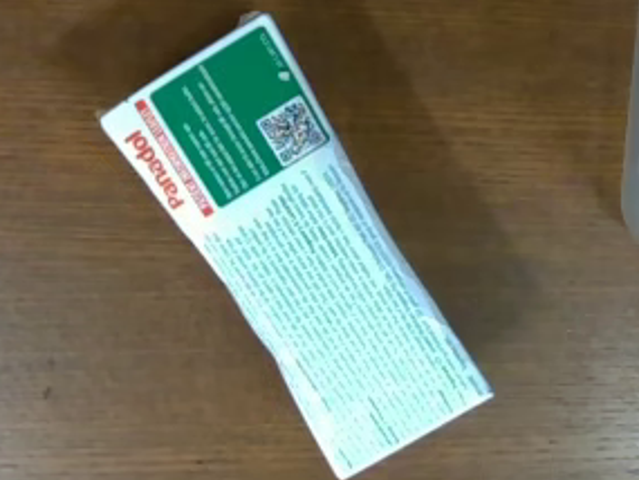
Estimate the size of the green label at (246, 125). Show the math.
Actual size ≈ 3.4 cm
Edges: (205, 59), (276, 173)
Size in the image = √((276 − 205)² + (173 − 59)²) = 134 px
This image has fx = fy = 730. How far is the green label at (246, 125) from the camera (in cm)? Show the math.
Depth = focal length × actual size / size in the image = 730 × 3.4 / 134 = 18.5 cm
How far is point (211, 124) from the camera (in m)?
0.18
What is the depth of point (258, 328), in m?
0.20
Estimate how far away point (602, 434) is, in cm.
24.3
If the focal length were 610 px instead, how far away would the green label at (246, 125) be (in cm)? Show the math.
Depth = focal length × actual size / size in the image = 610 × 3.4 / 134 = 15.5 cm
